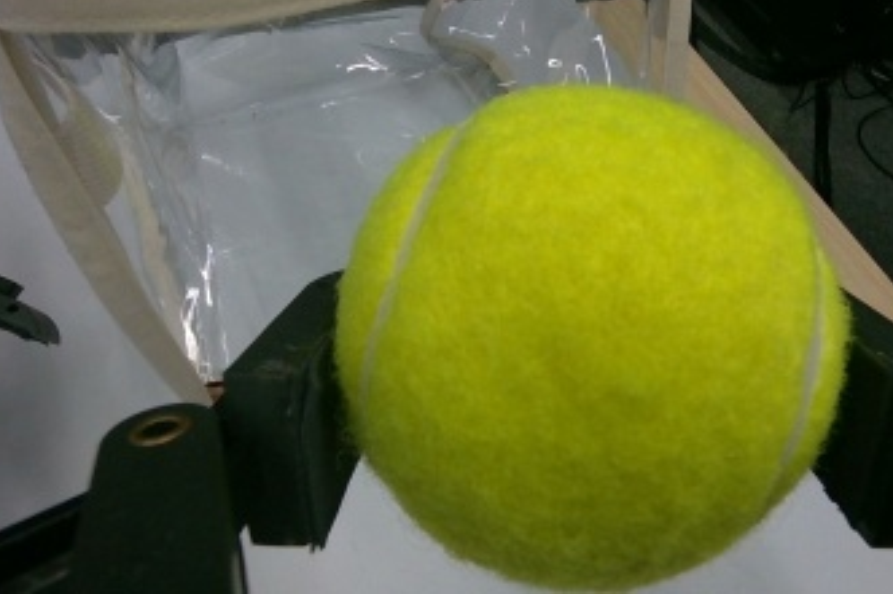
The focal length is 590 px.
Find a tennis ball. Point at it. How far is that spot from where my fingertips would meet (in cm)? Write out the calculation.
Where the fingertips would meet: at (564, 305), depth ≈ 11.2 cm
Tennis ball: at (593, 310), depth ≈ 5.9 cm
Ahead = object depth − fingertip depth = 5.9 − 11.2 = -5.3 cm
Right of the fingertips ≈ -0.1 cm
Down from the fingertips ≈ -0.3 cm
Straight-line distance = √(ahead² + right² + down²) = √((-5.3)² + (-0.1)² + (-0.3)²) = 5.3 cm
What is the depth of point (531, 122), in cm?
6.9
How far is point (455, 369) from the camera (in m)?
0.062
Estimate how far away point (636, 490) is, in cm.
6.0
